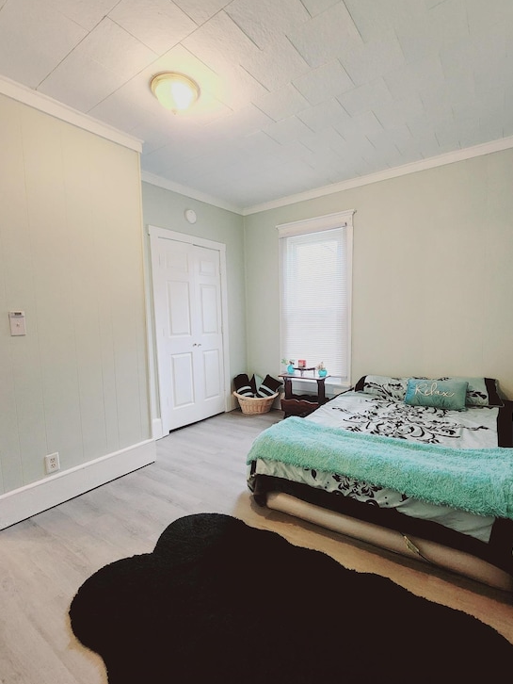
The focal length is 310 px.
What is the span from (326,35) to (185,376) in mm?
3179

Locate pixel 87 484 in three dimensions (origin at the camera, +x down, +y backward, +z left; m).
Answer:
(1.08, -2.39, 1.28)

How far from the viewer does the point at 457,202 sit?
2.97 meters

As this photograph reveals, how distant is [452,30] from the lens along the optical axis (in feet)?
5.34

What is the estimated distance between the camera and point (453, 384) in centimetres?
274

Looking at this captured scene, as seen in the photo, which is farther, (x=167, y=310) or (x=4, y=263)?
(x=167, y=310)

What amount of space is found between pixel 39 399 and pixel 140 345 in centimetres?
86

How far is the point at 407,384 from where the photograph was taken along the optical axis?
9.97 feet

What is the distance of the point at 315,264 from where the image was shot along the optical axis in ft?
12.8

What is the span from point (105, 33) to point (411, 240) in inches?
114

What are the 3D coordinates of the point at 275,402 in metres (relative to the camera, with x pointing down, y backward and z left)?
(0.86, -4.40, -0.27)

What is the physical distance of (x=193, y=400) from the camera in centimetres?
390

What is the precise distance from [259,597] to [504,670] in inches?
36.5

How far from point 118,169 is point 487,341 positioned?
3550 millimetres

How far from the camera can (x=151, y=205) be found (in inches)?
133

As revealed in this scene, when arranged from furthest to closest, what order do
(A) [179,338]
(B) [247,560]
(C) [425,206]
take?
(A) [179,338], (C) [425,206], (B) [247,560]

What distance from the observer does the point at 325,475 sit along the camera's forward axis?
71.2 inches

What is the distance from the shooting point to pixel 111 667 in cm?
116

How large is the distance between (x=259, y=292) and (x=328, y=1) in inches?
122

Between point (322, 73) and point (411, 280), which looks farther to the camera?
point (411, 280)

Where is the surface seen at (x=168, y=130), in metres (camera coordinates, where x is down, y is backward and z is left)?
(-1.67, -2.53, 0.69)

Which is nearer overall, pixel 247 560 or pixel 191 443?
pixel 247 560

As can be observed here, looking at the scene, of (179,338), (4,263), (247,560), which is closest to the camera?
(247,560)
